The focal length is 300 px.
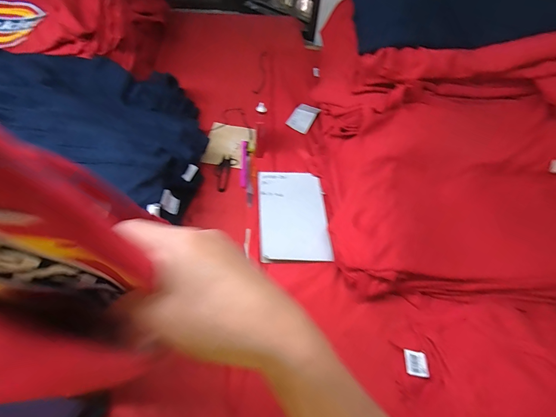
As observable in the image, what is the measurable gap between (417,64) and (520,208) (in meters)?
0.32

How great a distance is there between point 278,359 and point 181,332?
0.05m

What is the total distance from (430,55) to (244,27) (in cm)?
62.5

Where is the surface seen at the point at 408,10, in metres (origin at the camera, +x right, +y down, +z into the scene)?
(0.224, -0.340, 0.513)

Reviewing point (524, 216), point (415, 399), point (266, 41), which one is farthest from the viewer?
point (266, 41)

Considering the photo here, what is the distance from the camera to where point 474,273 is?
18.95 inches

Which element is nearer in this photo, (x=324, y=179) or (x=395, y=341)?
(x=395, y=341)

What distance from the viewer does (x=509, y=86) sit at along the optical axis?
565mm

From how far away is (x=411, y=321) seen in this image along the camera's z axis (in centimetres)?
48.0

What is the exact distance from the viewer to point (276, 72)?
2.769 ft

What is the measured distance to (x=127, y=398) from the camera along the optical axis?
393 mm

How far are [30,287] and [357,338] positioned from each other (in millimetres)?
425

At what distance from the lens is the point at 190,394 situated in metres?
0.40

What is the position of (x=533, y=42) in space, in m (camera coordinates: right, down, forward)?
(0.425, -0.276, 0.496)

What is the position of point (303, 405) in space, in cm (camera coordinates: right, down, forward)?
(1.4, 10.8, 16.5)

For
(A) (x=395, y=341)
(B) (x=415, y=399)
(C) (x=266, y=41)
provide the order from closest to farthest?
1. (B) (x=415, y=399)
2. (A) (x=395, y=341)
3. (C) (x=266, y=41)

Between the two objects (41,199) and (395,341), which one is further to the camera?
(395,341)

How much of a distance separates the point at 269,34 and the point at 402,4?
527mm

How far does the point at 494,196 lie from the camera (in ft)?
1.82

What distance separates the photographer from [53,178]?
21.1 cm

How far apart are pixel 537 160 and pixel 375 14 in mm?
403

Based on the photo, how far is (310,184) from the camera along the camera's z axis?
619mm

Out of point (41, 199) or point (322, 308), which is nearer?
point (41, 199)
